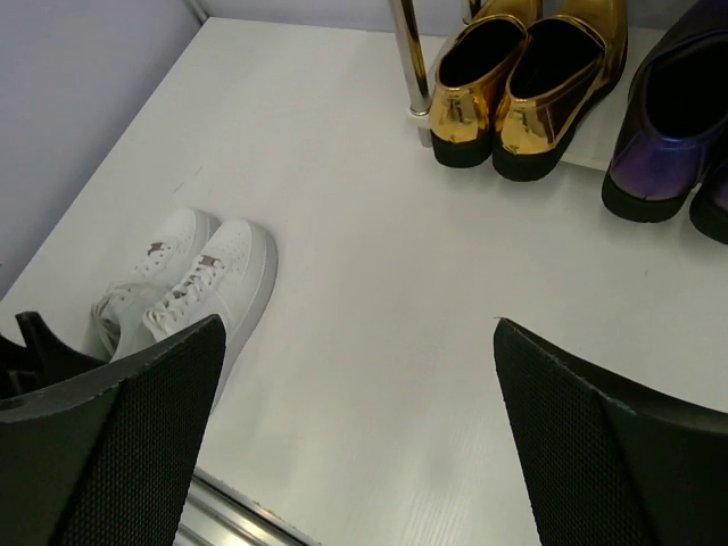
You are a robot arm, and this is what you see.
Operator: If this image were a map with north pointing down, which of the sneakers near x=182, y=284 or the silver shelf leg near x=407, y=56 would lie further north?
A) the sneakers
B) the silver shelf leg
Robot: A
Operator: With the camera looking straight north, which compass direction, west or east, leads from the silver shelf leg near x=407, y=56 toward the gold loafers near x=524, y=80?
A) east
B) west
Robot: A
Operator: Leave the leftmost of the two items and take the other. Which one gets taken, the purple loafer near x=671, y=147 or the gold loafers near x=524, y=80?
A) the gold loafers
B) the purple loafer
Robot: B
Operator: Compared with the sneakers near x=182, y=284, does the purple loafer near x=671, y=147 need the focus ring turned more toward infinity?
A) yes
B) no
Robot: B
Operator: Which edge of the image, right or left, should be trimmed inward to remove the sneakers near x=182, y=284 while keeping the silver shelf leg near x=407, y=56?
A) left
B) right
Robot: A
Operator: When the purple loafer near x=671, y=147 is dragged toward the photo's centre, which side of it leads, left or right?
A) right
B) left
Robot: B
